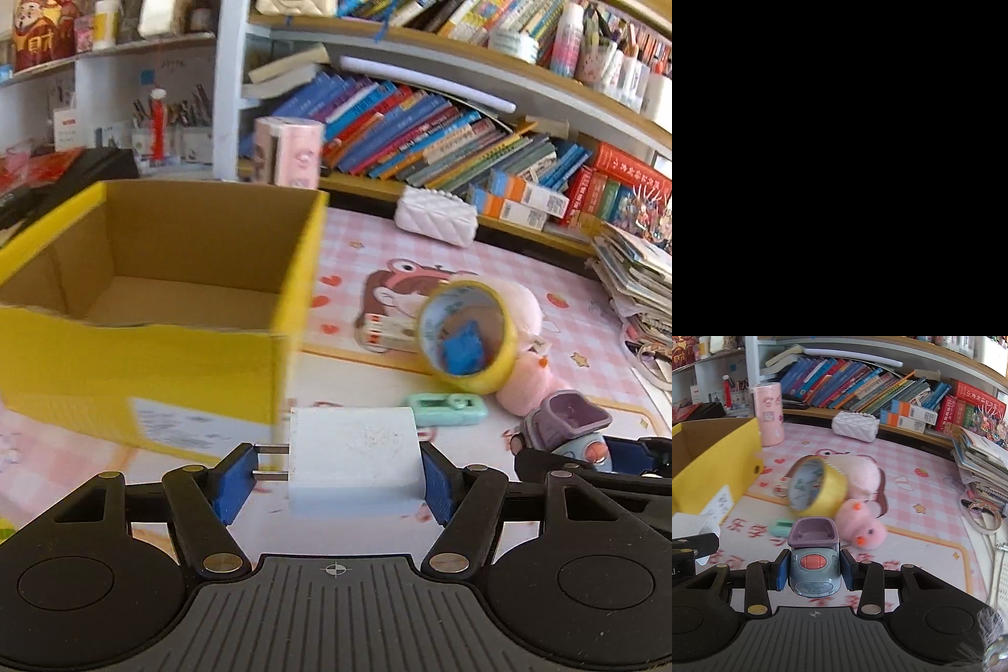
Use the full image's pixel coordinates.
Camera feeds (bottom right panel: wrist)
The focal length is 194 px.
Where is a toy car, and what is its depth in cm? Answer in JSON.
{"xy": [815, 564], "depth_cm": 11.3}
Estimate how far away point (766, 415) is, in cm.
41.7
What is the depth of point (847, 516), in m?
0.241
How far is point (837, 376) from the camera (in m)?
0.523
